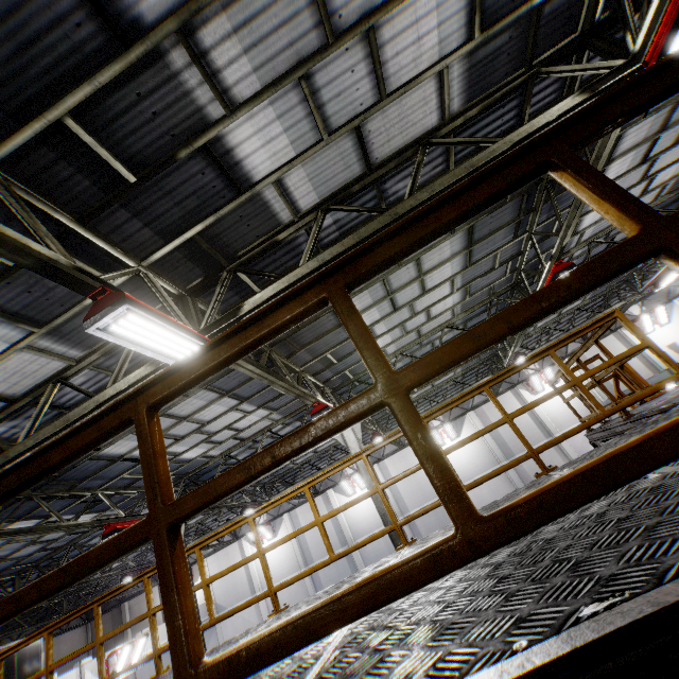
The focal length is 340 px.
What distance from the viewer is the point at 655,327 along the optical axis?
2322 cm

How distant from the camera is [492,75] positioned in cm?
517

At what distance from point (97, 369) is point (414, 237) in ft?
23.6

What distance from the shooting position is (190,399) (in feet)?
29.4

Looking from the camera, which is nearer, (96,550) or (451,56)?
(96,550)

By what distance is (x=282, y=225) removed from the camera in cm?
572

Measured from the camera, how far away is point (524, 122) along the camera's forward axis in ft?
16.5

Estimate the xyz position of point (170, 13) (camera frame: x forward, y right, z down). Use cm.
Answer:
(320, -160, -308)

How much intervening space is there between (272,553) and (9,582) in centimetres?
1569

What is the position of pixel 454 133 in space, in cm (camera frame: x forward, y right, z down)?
(572, 194, -348)

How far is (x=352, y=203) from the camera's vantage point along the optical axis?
599 centimetres

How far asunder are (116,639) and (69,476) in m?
29.0

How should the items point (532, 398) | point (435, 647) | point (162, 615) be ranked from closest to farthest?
point (435, 647) → point (532, 398) → point (162, 615)

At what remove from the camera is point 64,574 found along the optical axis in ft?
4.28

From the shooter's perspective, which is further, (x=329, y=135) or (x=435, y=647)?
(x=329, y=135)

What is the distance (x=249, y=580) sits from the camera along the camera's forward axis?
2556 centimetres

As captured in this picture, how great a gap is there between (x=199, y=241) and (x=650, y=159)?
11.6m

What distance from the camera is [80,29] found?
9.99 feet

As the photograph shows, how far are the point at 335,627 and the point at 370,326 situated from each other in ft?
29.6

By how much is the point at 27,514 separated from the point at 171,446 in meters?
4.54

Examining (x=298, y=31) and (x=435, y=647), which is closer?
(x=435, y=647)

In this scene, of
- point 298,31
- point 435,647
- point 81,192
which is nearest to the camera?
point 435,647

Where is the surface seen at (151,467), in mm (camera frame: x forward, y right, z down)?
(1355, -752, 510)
